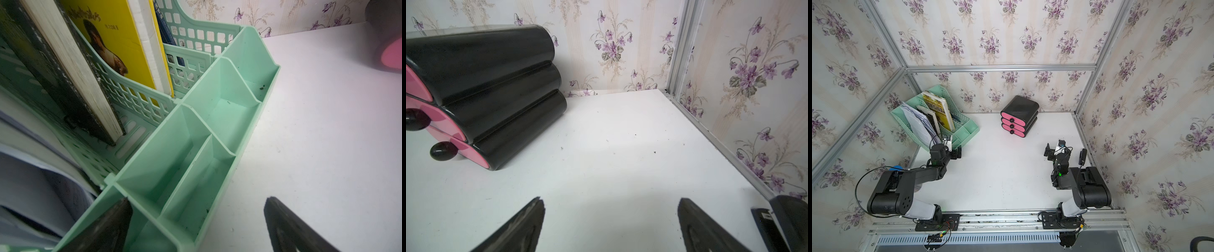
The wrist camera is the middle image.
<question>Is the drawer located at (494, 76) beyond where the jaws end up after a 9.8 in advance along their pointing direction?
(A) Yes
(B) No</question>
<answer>B</answer>
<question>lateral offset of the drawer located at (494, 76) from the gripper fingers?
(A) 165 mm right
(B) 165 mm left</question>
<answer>B</answer>
